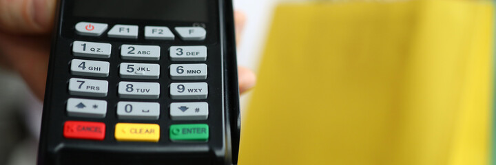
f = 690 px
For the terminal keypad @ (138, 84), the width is 58 millimeters.
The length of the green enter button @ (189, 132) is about 15 millimeters.
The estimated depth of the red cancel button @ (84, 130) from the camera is 266 millimeters.
